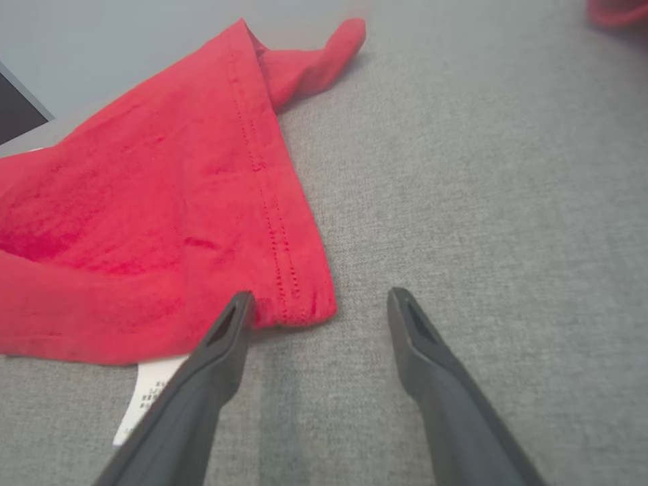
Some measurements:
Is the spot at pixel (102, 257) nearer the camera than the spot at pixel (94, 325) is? No
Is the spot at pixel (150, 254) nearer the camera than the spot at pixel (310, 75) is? Yes
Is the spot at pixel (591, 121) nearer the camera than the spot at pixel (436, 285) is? No
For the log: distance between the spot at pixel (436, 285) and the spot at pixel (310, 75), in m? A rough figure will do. 0.14
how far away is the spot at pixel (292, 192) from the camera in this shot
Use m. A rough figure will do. 0.14
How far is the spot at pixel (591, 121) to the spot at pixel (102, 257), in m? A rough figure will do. 0.21
